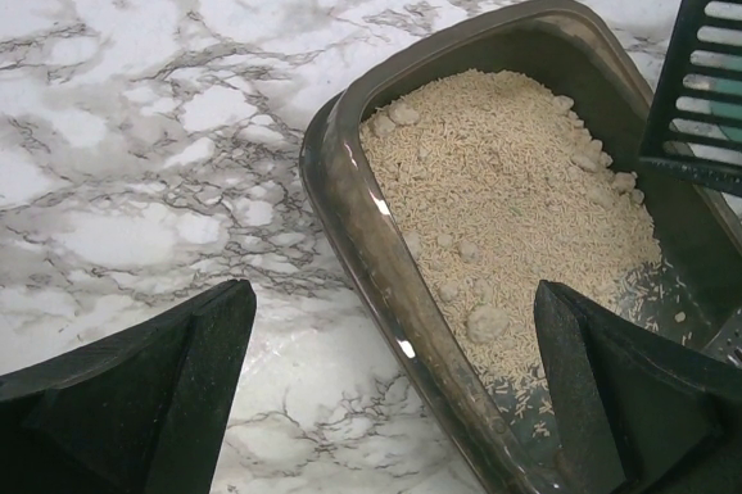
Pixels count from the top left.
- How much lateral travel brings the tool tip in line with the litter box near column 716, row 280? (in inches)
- It comes to 9.4 in to the right.
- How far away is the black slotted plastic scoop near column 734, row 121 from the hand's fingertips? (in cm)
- approx 20.7 cm
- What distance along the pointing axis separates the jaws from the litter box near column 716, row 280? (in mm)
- About 136 mm.
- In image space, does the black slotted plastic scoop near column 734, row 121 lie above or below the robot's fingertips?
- The black slotted plastic scoop near column 734, row 121 appears above the robot's fingertips in the image.
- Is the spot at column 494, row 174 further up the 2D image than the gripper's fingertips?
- Yes.
